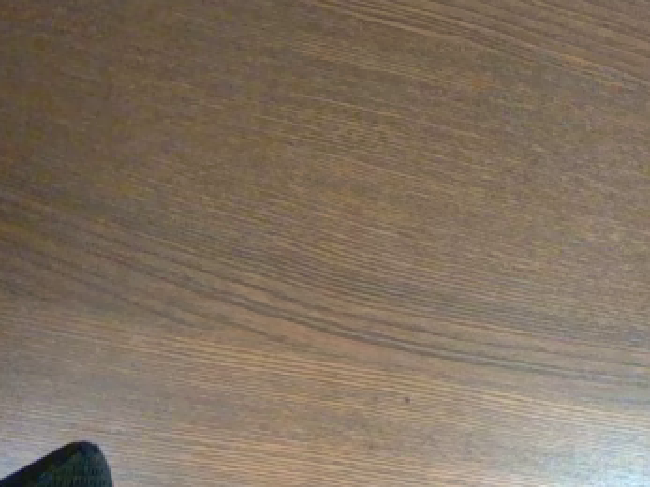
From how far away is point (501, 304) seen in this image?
0.32 meters

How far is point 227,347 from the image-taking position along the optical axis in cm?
31.5

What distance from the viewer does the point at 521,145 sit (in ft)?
1.02

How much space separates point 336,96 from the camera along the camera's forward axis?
1.014 ft

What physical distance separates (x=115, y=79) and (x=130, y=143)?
0.03 metres

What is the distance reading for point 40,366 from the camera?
12.38 inches

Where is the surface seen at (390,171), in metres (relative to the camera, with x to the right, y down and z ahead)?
(0.034, -0.037, 0.311)

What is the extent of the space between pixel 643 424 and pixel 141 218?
29.1cm

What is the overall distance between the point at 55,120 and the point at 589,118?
0.27 meters

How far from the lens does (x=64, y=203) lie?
0.31 m

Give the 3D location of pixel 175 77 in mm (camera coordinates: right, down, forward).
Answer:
(-71, -80, 308)

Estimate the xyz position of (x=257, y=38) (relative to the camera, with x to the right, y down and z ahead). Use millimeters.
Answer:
(-32, -100, 307)

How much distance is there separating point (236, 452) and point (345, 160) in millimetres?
159

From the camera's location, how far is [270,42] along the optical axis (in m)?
0.31

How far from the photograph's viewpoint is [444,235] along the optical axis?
31.3 centimetres

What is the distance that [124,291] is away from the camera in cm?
31.3

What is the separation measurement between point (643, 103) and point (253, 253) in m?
0.22

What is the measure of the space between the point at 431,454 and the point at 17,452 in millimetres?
206
